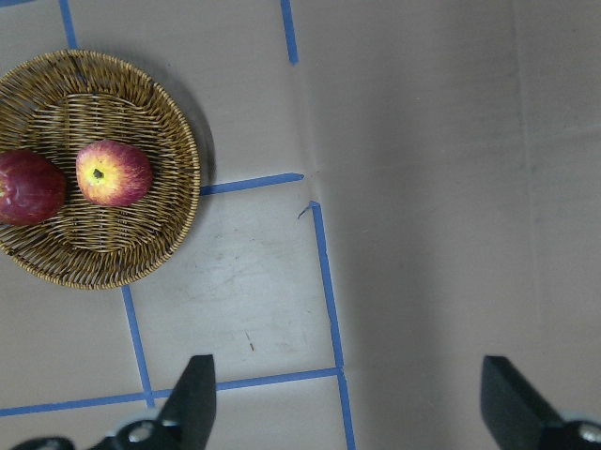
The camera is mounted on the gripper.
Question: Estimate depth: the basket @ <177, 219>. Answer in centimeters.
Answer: Around 48.0 centimeters

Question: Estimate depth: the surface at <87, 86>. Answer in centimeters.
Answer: Around 47.0 centimeters

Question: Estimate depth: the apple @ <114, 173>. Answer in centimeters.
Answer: Around 43.8 centimeters

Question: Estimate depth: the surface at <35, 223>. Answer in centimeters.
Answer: Around 46.2 centimeters

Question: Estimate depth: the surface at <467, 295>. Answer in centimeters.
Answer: Around 50.8 centimeters

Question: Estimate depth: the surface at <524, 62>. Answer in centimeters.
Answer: Around 46.3 centimeters

